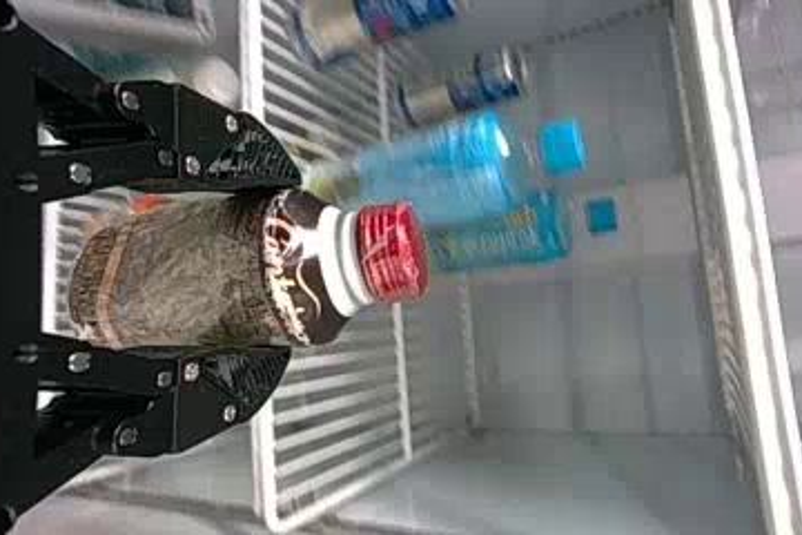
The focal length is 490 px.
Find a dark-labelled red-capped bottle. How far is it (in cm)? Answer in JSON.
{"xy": [250, 268], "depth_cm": 16.3}
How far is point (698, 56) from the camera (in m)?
0.215
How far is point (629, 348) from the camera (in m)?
0.538
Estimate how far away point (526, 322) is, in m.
0.592
